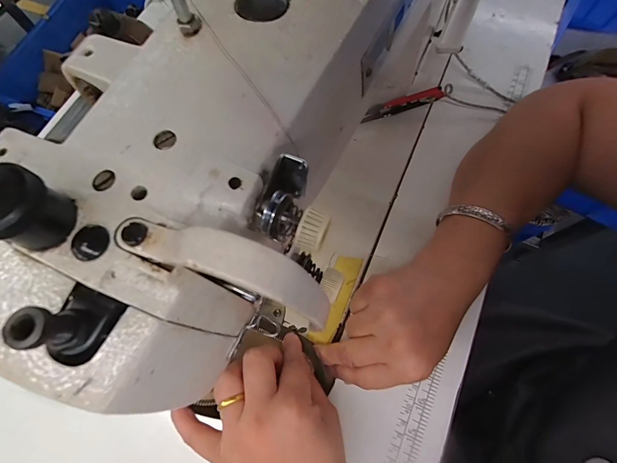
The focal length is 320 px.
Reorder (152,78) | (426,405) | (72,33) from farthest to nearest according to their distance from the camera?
(72,33) → (426,405) → (152,78)

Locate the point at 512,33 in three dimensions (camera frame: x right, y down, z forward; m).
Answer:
(0.296, -0.287, 0.459)

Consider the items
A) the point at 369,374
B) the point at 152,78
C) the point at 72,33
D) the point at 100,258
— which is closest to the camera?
the point at 100,258

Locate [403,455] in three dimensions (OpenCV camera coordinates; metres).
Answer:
(0.079, 0.186, 0.263)

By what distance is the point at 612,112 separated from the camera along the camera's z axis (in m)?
0.26

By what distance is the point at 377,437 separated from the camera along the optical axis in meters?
0.27

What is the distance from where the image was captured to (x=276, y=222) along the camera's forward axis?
0.354 feet

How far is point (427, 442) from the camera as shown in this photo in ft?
0.87

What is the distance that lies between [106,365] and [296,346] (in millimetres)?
201

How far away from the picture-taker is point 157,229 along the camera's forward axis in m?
0.10

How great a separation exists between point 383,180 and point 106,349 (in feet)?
1.01

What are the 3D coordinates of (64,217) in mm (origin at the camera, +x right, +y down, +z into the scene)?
(-74, -4, 96)

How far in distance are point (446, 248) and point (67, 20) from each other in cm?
132.8

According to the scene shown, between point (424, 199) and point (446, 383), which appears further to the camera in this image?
point (424, 199)

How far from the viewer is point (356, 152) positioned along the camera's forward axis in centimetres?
35.6

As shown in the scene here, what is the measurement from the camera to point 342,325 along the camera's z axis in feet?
0.98

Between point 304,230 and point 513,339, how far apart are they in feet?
1.41

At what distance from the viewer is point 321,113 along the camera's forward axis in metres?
0.13

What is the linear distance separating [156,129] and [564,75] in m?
0.82

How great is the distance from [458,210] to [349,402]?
0.19 metres

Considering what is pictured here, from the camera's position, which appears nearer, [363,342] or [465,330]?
[363,342]

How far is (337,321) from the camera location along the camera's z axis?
301 millimetres

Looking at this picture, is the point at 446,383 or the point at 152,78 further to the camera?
the point at 446,383
